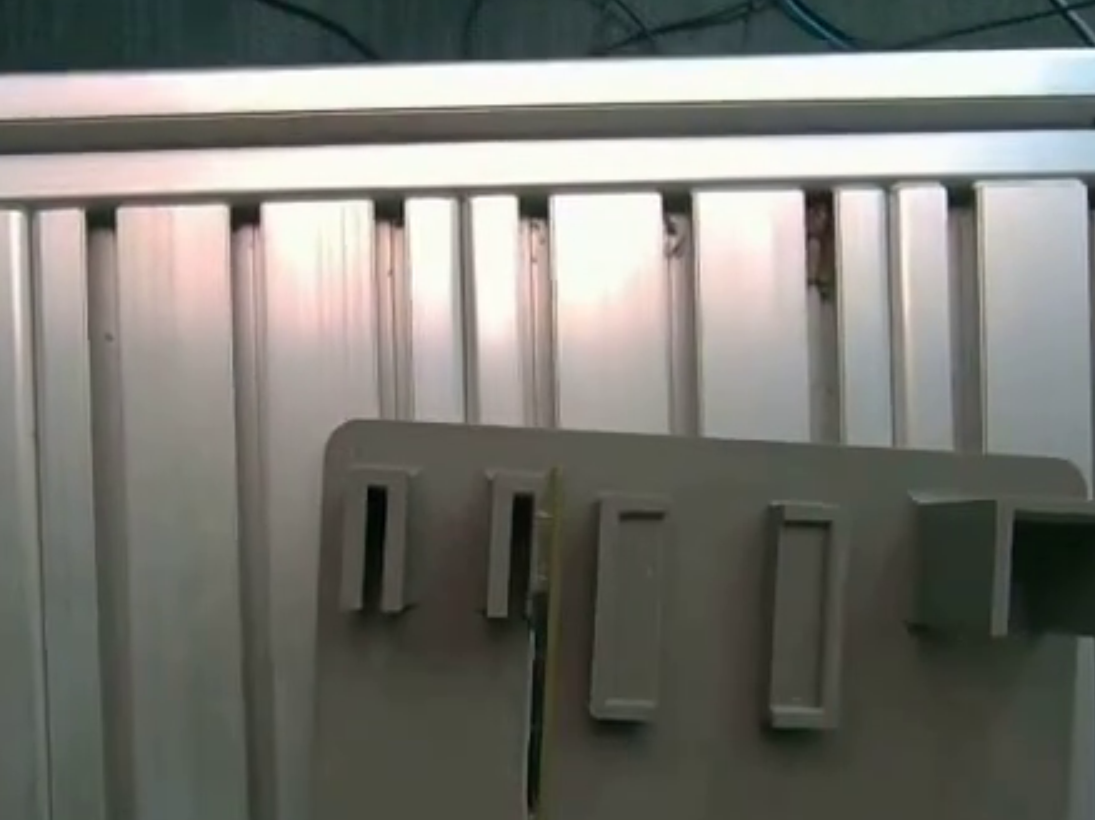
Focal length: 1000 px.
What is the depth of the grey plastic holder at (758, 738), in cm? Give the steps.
Physical span ≈ 20.5 cm
Opposite edges: (317, 709), (1068, 751)
Span in the image = sqrt((1068 - 317)^2 + (751 - 709)^2) = 752 px
Distance from the camera = focal length * physical span / span in the image = 1000 * 20.5 / 752 = 27.3 cm
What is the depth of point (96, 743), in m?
0.272
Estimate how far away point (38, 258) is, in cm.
27.2
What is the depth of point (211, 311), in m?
0.272
